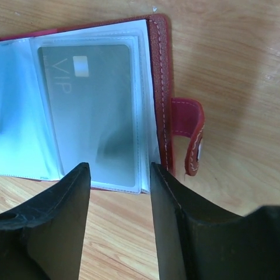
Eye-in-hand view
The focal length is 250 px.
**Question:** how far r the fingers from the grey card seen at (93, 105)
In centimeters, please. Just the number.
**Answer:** 3.9

